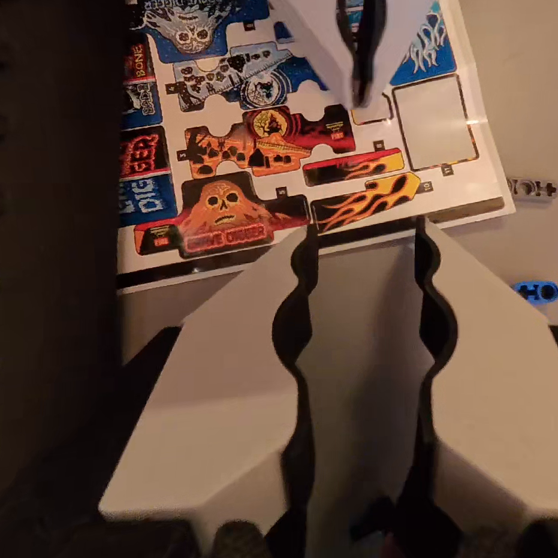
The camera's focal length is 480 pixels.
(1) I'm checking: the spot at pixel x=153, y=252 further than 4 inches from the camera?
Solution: Yes
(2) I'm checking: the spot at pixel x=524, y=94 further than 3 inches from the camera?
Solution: Yes
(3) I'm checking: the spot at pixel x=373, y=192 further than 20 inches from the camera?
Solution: No
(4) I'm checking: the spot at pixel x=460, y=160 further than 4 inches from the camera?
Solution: Yes
